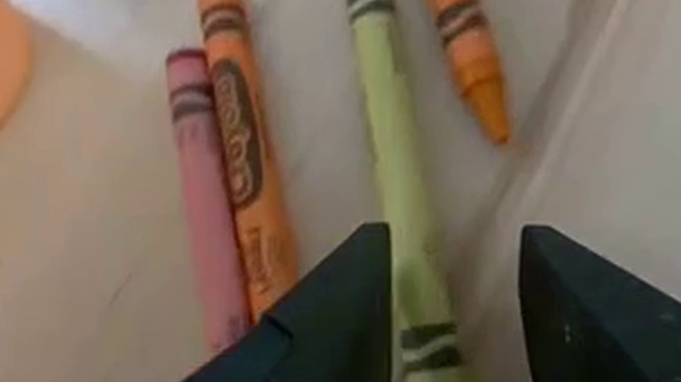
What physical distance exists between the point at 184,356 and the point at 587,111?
0.255 feet

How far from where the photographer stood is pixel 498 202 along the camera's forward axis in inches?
4.60

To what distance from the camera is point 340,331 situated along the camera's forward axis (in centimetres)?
7.2

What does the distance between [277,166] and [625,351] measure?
0.245 feet

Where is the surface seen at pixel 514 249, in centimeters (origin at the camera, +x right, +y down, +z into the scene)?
(2.7, 0.9, 11.4)

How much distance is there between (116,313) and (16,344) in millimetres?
21

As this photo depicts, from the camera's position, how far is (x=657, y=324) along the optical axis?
0.073 metres

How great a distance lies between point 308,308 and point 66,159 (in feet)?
0.286

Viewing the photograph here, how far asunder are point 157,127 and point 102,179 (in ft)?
0.046

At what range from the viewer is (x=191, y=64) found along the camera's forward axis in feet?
0.449

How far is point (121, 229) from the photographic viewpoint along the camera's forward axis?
0.138m

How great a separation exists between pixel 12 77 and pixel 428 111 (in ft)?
0.291

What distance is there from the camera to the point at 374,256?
93 mm

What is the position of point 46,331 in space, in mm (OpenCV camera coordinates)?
(-52, 25, 137)

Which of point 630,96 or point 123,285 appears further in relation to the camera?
point 123,285

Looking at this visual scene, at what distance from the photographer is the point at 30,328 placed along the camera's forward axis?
138mm

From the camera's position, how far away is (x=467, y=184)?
119 mm

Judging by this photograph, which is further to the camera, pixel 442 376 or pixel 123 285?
pixel 123 285

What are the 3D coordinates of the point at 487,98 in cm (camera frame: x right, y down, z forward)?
(2.4, -1.5, 11.7)

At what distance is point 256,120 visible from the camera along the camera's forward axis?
0.130 meters
